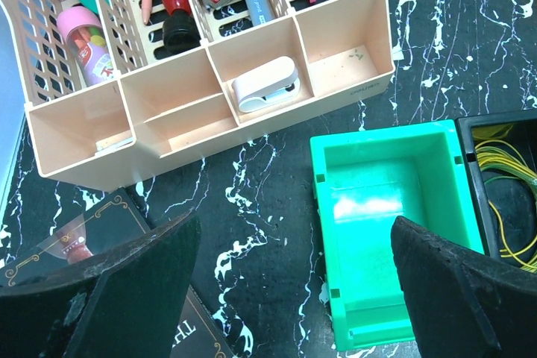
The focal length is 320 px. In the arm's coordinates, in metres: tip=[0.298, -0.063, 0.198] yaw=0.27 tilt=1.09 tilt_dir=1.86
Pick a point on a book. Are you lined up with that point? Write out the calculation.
Book: pixel (112, 224)
Going straight down, the gripper lands at: (301, 237)
Error right in the image ~ -0.196 m
Error up in the image ~ 0.013 m
Image right, in the arm's axes = (cos(yaw), sin(yaw)) = (cos(0.27), sin(0.27)) = (0.964, 0.267)
Image up, in the arm's axes = (-sin(yaw), cos(yaw)) = (-0.267, 0.964)
Move = error right * image right + error up * image up = -0.196 * (0.964, 0.267) + 0.013 * (-0.267, 0.964) = (-0.192, -0.040) m
Target = tip + move = (0.298, -0.063) + (-0.192, -0.040) = (0.106, -0.103) m
Length of the move = sqrt((-0.192)**2 + (-0.040)**2) = 0.196 m
Lined up (within 0.02 m)? 0.196 >= 0.02, so no
